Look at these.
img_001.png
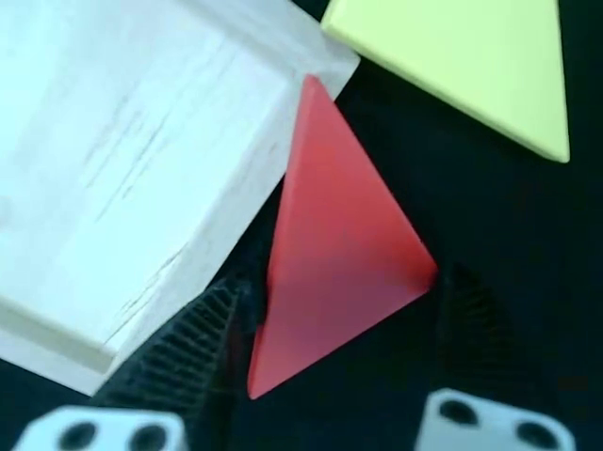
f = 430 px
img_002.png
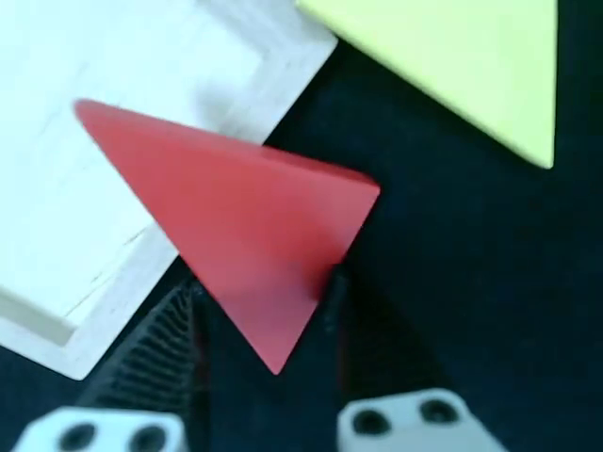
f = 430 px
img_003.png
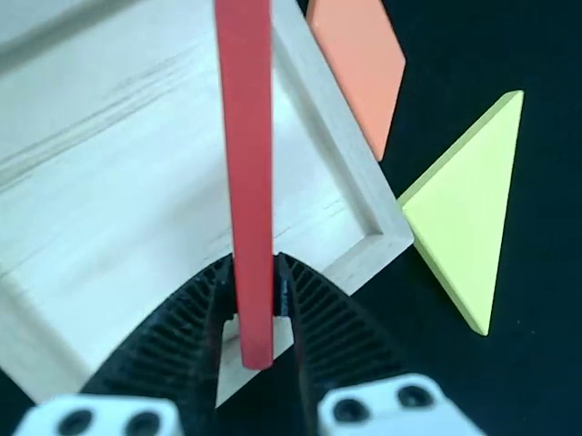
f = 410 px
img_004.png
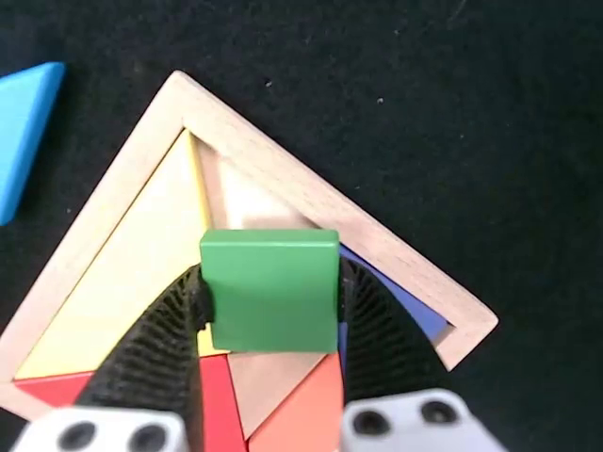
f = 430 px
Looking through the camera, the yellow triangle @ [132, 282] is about 14cm away.
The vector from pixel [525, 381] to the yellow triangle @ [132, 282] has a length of 14cm.
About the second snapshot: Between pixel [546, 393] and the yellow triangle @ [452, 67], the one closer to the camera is the yellow triangle @ [452, 67].
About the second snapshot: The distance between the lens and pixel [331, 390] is 15cm.
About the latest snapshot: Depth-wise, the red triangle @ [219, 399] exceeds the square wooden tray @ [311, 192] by 3cm.
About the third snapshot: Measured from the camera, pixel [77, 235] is 12cm away.
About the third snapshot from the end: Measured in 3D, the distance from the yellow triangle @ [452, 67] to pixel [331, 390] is 11cm.
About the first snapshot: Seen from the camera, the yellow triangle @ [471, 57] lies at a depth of 10cm.
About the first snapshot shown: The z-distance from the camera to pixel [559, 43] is 10cm.
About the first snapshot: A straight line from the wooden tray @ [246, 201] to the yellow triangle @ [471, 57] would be 7cm long.
